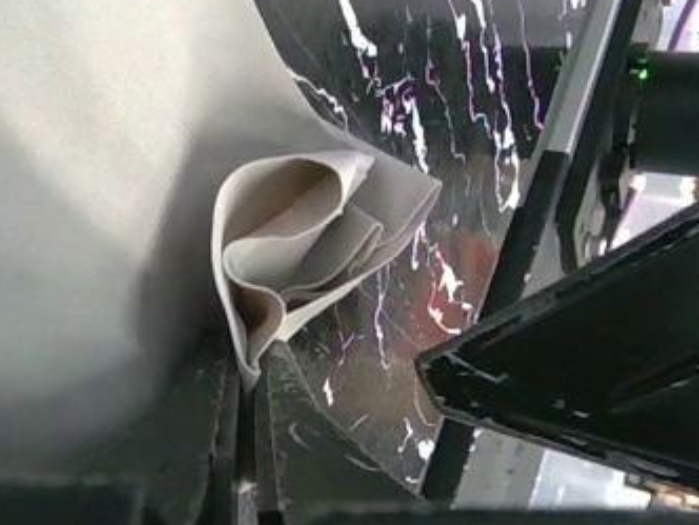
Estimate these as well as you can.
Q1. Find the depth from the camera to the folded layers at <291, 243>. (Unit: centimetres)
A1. 14.2 centimetres

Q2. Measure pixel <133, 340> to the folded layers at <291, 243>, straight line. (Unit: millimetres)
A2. 33 millimetres

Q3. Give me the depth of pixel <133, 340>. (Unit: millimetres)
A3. 124 millimetres

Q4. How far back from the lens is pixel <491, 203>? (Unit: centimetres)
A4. 29.9 centimetres

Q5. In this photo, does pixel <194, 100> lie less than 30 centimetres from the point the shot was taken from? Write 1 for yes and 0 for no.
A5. 1

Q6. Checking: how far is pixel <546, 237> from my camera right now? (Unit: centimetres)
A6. 37.6 centimetres

